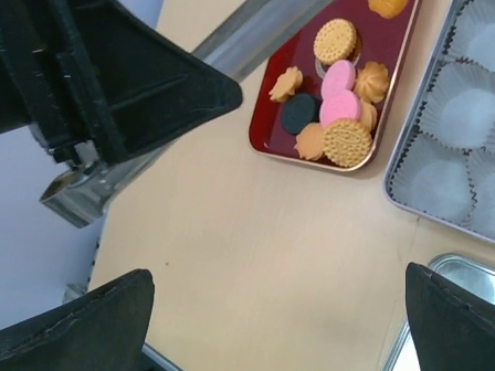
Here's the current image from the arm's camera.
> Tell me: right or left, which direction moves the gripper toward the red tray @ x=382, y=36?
Right.
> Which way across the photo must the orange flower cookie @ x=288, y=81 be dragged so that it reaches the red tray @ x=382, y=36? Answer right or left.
Right.
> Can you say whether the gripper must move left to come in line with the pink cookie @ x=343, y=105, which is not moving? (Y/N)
N.
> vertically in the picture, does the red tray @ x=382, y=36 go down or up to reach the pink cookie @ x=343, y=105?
Down.
